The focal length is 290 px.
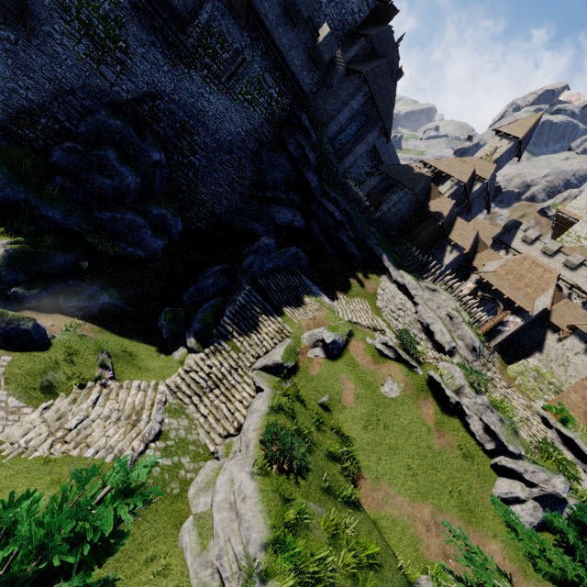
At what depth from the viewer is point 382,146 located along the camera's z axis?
44094mm

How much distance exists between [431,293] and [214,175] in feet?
66.8

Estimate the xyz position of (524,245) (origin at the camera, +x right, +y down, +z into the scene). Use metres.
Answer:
(33.03, -6.90, 42.03)

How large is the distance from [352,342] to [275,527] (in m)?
12.6

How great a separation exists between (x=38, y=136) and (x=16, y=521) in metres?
21.7

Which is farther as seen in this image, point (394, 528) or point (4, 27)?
point (4, 27)

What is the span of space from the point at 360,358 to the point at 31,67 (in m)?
24.3

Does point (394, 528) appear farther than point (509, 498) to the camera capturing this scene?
No

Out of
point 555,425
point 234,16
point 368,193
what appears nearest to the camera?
point 234,16

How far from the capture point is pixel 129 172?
57.2ft

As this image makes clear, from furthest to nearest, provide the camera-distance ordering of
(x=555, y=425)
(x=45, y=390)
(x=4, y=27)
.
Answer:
(x=555, y=425) → (x=4, y=27) → (x=45, y=390)

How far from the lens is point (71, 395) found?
11.0 meters

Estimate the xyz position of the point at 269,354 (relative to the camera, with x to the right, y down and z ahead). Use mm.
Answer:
(-1350, 3387, 16297)

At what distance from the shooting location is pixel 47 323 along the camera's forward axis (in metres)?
14.5

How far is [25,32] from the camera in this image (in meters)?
14.7

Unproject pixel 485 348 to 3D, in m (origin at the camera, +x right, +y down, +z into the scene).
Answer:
(16.77, 4.76, 25.61)

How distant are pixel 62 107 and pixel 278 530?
23147 mm

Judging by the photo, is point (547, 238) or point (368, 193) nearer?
point (368, 193)

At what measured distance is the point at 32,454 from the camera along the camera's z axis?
8812 millimetres

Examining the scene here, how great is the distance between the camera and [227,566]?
727 cm

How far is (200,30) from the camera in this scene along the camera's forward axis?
17.6m

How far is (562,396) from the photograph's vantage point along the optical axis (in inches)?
859

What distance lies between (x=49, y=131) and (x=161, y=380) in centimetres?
1594
